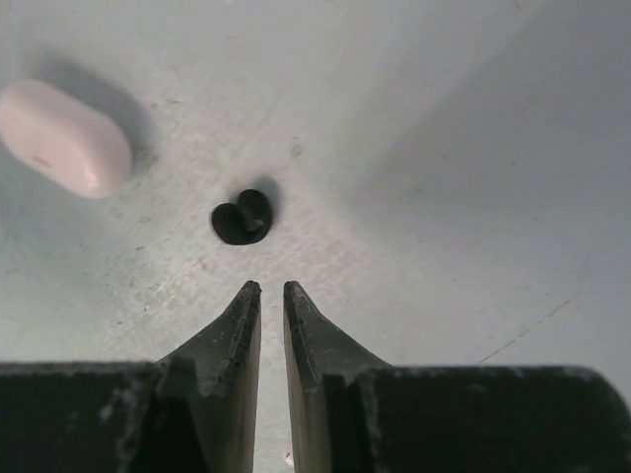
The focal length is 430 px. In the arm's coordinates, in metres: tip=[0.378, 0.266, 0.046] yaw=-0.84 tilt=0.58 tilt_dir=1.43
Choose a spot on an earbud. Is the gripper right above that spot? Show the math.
Earbud: pixel (242, 219)
Where the gripper would land: (304, 244)
Error right in the image ≈ -0.025 m
Error up in the image ≈ 0.011 m
Image right, in the arm's axes = (cos(yaw), sin(yaw)) = (cos(-0.84), sin(-0.84)) = (0.667, -0.745)
Image up, in the arm's axes = (-sin(yaw), cos(yaw)) = (0.745, 0.667)
Move = error right · image right + error up · image up = -0.025 · (0.667, -0.745) + 0.011 · (0.745, 0.667) = (-0.008, 0.026) m
New position = tip + move = (0.378, 0.266) + (-0.008, 0.026) = (0.370, 0.292) m
Length of the move = √((-0.008)² + 0.026²) = 0.027 m
Lined up (within 0.02 m)? 0.027 ≥ 0.02, so no
